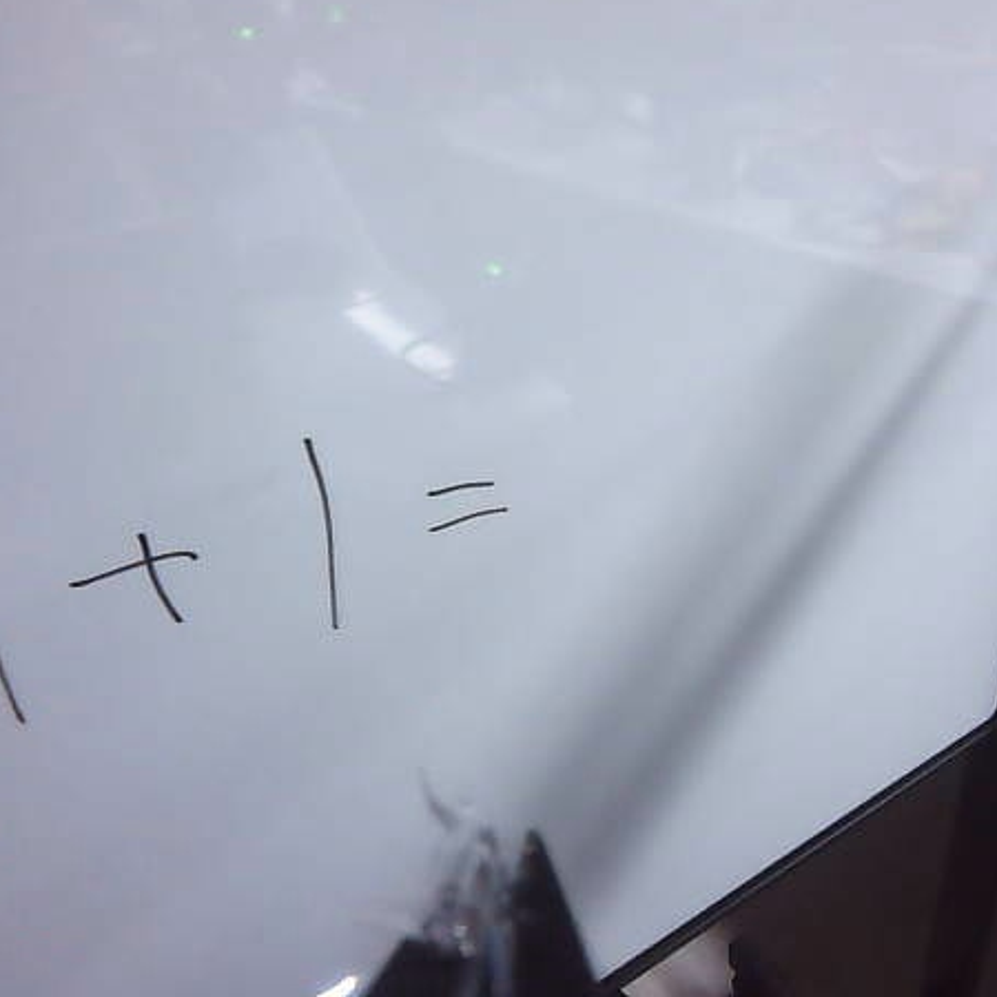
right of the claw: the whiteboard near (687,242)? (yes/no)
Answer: yes
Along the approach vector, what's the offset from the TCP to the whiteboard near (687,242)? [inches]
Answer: Around 11.3in to go.
